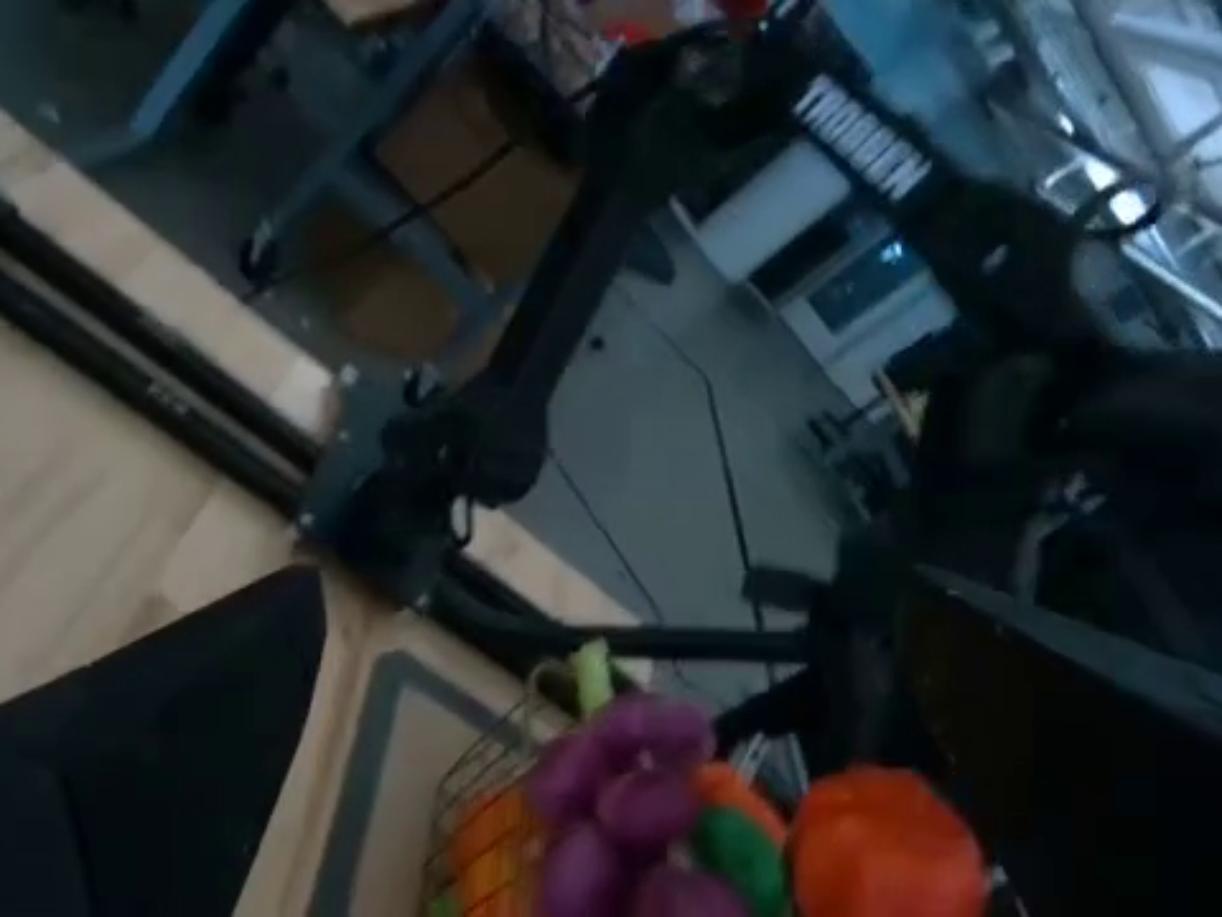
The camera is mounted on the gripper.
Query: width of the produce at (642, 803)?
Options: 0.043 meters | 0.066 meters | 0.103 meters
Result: 0.043 meters
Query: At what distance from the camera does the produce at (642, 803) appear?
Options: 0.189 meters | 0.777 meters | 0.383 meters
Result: 0.383 meters
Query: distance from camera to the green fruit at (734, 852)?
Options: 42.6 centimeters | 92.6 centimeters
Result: 42.6 centimeters
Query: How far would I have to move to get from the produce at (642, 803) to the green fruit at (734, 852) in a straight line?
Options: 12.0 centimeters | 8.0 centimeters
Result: 8.0 centimeters
